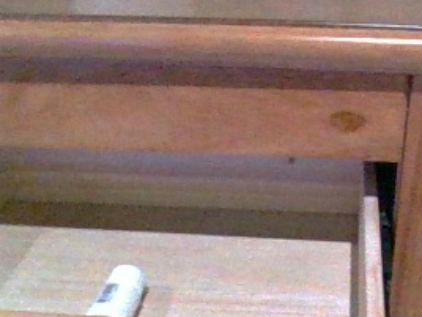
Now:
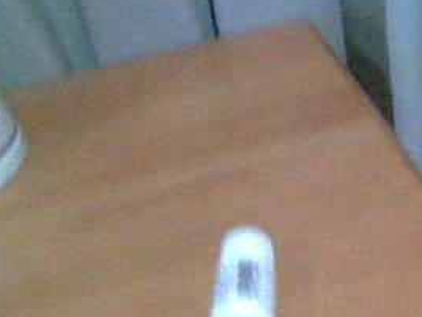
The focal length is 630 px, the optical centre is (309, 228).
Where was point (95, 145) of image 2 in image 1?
out of view
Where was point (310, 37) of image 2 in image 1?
out of view
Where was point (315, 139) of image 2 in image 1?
out of view
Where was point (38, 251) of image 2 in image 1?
out of view
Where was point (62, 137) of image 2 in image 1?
out of view
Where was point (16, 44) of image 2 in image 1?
out of view
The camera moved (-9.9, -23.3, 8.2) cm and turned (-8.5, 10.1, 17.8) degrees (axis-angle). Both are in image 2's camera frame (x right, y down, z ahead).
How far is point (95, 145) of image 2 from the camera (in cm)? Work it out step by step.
Same point in image 1: out of view, so can't triangulate
Estimated depth: about 45.0 cm
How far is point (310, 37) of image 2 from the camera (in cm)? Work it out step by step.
Same point in image 1: out of view, so can't triangulate
Estimated depth: about 54.0 cm
